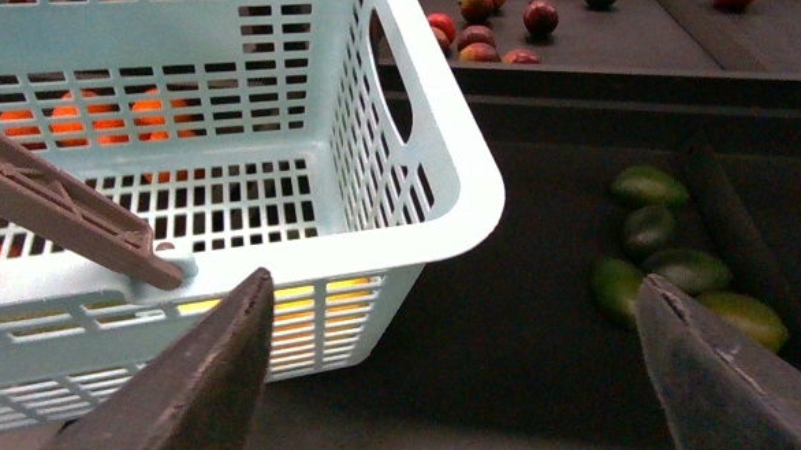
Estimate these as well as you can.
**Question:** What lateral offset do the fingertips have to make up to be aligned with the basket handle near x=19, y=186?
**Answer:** 105 mm to the left

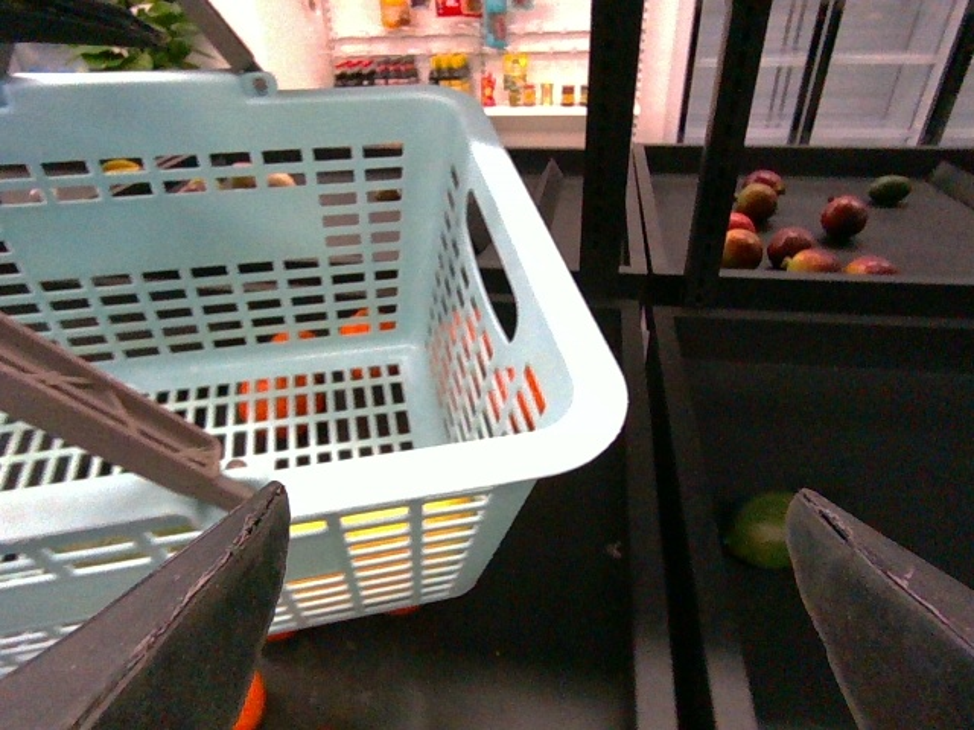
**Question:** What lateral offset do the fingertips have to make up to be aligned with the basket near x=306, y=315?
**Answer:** 142 mm to the left

